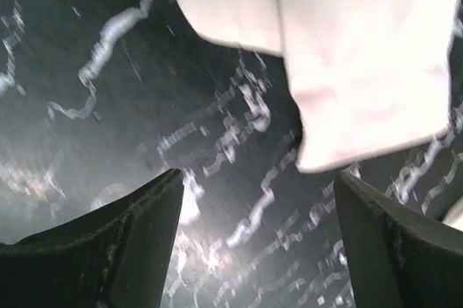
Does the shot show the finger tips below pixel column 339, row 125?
Yes.
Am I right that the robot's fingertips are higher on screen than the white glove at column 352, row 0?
No.
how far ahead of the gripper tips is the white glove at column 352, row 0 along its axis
11.1 centimeters.
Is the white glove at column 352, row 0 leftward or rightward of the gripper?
Right.
